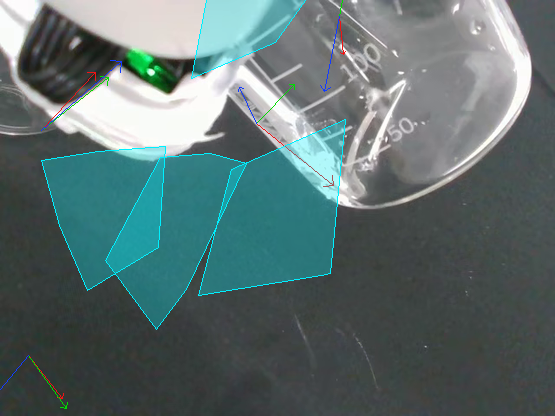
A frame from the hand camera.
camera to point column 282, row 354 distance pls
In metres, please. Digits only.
0.250

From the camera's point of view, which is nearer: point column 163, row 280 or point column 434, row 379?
point column 163, row 280

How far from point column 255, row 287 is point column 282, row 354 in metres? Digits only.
0.034

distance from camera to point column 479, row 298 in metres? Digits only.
0.336

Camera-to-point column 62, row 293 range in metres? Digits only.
0.206

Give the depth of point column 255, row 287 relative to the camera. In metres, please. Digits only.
0.252

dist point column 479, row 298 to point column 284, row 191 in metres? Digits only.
0.151

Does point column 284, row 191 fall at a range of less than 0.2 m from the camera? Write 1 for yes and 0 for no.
0

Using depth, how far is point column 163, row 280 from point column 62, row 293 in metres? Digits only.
0.041

